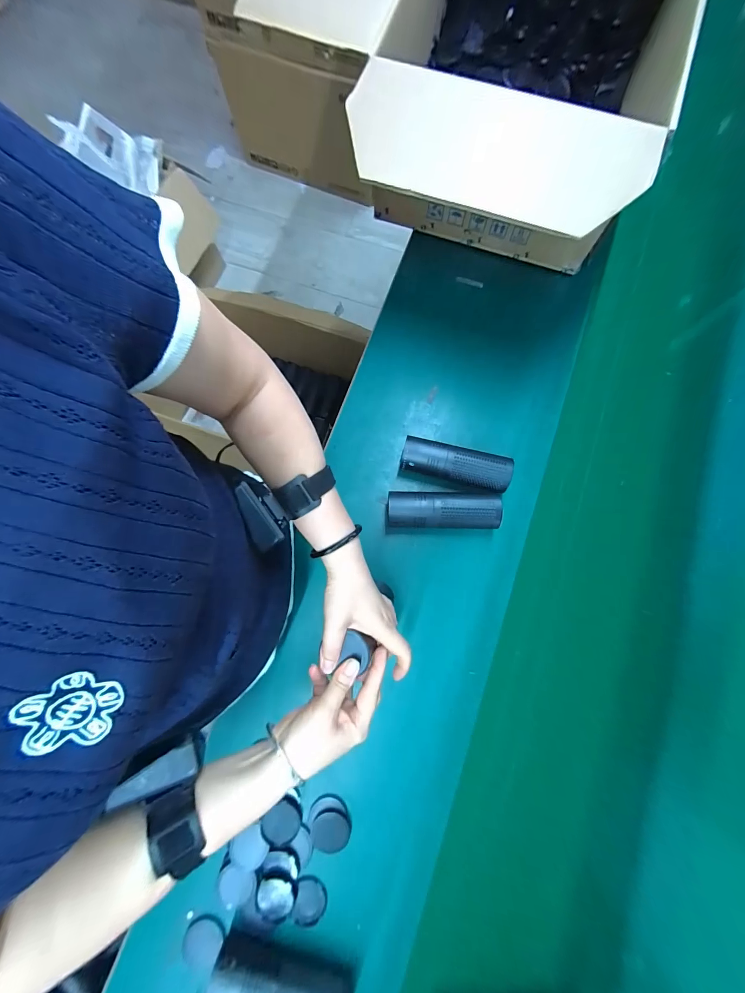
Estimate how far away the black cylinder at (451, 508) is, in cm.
52.0
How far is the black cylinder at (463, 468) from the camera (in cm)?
53.7
